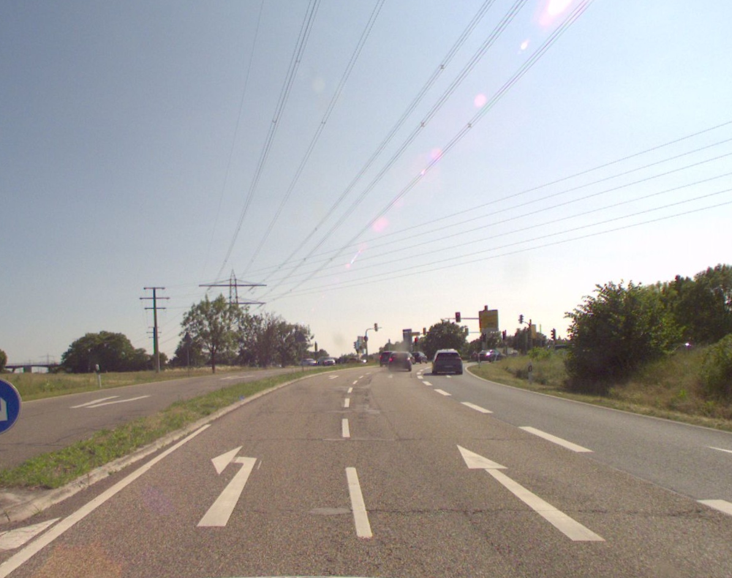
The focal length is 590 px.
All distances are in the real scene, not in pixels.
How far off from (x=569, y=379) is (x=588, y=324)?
10.2ft

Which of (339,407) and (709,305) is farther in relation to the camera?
(709,305)

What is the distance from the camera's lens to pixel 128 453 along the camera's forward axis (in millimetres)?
8179

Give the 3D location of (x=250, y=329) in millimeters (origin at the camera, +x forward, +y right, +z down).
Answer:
(66785, -13682, 4552)

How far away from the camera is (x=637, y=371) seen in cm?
2299

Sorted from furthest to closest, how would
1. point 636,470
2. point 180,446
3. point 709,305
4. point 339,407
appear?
point 709,305, point 339,407, point 180,446, point 636,470

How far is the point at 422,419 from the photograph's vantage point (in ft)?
44.5

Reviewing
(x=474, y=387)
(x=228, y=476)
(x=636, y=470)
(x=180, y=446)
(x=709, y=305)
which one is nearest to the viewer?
(x=228, y=476)

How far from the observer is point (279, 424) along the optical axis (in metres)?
12.7

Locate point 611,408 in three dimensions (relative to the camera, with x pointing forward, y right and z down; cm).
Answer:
(1629, 617, 312)

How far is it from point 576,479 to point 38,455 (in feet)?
22.7

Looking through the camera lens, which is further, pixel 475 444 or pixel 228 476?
pixel 475 444

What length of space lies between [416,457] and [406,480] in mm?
1622

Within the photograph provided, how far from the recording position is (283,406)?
1708 cm

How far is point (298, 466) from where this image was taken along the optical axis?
25.7 feet

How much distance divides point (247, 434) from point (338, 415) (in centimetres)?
391

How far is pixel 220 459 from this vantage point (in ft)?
27.0

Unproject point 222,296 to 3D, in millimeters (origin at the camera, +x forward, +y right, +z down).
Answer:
(53754, -13565, 643)

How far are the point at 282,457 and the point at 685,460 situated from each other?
5.47 metres

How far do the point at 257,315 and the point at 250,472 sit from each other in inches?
2344

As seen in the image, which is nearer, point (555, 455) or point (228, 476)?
point (228, 476)

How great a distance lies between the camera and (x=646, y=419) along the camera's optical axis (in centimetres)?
1350

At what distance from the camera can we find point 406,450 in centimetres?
919
